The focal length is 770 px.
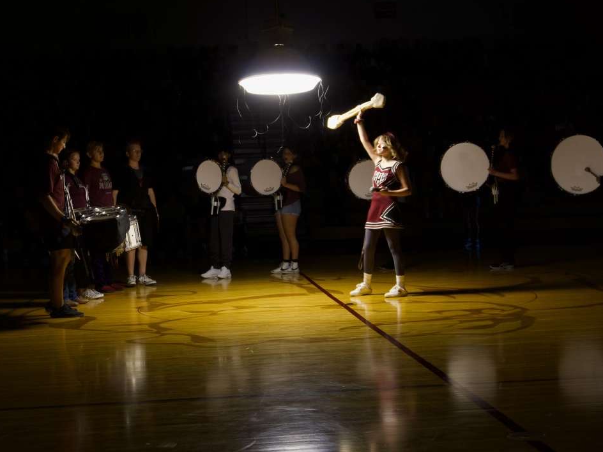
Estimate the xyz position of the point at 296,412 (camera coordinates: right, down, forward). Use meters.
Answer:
(-0.02, 0.77, 3.16)

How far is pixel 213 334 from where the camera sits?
4984mm

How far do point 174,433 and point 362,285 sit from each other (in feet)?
12.9

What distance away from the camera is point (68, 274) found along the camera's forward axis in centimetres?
661

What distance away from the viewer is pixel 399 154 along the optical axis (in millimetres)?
6387

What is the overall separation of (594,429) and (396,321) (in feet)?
8.21

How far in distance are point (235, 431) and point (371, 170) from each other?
5.35m

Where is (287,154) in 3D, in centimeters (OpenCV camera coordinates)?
(-15, -78, 836)

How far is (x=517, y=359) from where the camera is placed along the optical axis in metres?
4.02

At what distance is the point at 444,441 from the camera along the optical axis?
273 centimetres

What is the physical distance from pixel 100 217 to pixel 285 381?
2717 mm

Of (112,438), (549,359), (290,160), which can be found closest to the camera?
(112,438)

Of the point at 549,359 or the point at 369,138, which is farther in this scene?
the point at 369,138

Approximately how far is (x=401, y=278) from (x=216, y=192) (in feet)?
8.25

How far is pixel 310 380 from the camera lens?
368 centimetres

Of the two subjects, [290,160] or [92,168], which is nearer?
[92,168]

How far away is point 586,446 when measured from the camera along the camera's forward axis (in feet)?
8.68

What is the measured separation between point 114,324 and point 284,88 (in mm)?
2150

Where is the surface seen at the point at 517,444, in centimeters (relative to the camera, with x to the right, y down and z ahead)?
(75, 76, 269)

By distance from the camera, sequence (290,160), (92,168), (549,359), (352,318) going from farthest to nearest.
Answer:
(290,160) → (92,168) → (352,318) → (549,359)

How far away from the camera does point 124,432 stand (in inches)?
115

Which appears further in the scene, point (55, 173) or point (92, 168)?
point (92, 168)

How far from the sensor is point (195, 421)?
10.0 feet
